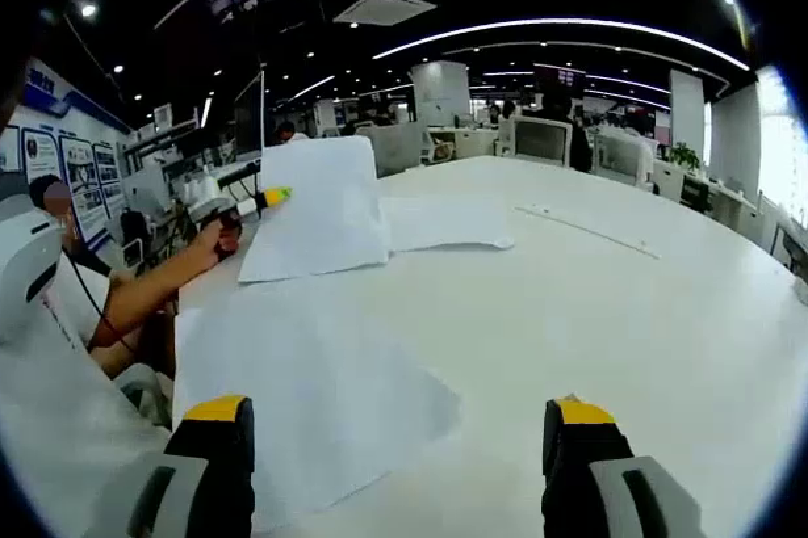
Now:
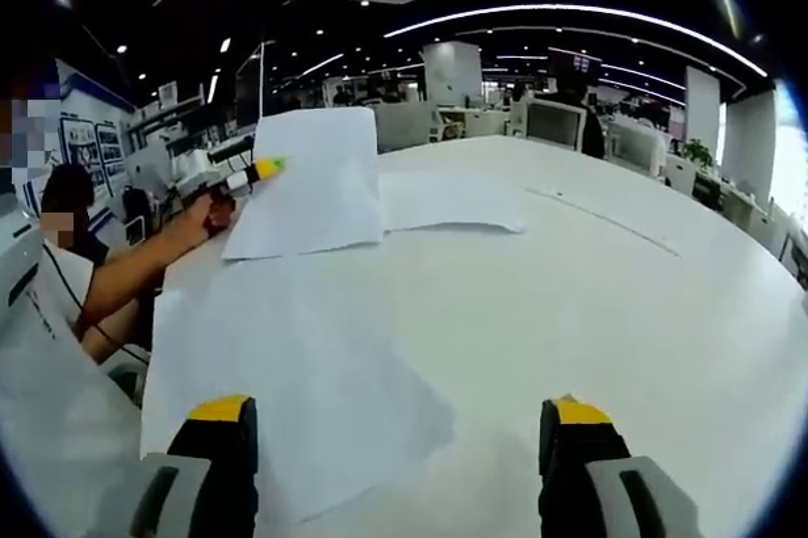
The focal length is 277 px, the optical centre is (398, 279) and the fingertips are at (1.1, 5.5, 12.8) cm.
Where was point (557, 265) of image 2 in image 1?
[547, 276]
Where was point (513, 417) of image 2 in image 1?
[514, 422]
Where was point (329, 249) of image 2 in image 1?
[338, 270]
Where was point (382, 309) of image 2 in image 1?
[393, 320]
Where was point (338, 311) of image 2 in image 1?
[353, 324]
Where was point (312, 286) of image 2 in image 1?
[326, 304]
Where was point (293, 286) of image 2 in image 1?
[309, 305]
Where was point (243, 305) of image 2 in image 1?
[264, 322]
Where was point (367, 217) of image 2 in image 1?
[370, 239]
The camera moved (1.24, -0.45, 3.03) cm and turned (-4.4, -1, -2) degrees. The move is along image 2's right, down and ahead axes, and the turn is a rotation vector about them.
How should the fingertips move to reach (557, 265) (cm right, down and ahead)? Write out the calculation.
Same point in image 1: (547, 276)
Lens distortion: too large to triangulate
Estimated depth: about 24.7 cm
Right of the camera: about 16.1 cm
Down from the camera: about -1.4 cm
From the fingertips = (right, down, depth) - fingertips = (16.1, -1.4, 24.7) - (1.1, 5.5, 12.8) = (15.0, -6.9, 11.9) cm
Between the fingers? no
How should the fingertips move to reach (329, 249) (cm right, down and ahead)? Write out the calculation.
Same point in image 1: (338, 270)
Lens distortion: too large to triangulate
Estimated depth: about 30.7 cm
Right of the camera: about -7.9 cm
Down from the camera: about -3.3 cm
From the fingertips = (right, down, depth) - fingertips = (-7.9, -3.3, 30.7) - (1.1, 5.5, 12.8) = (-9.0, -8.8, 17.9) cm
Between the fingers? no
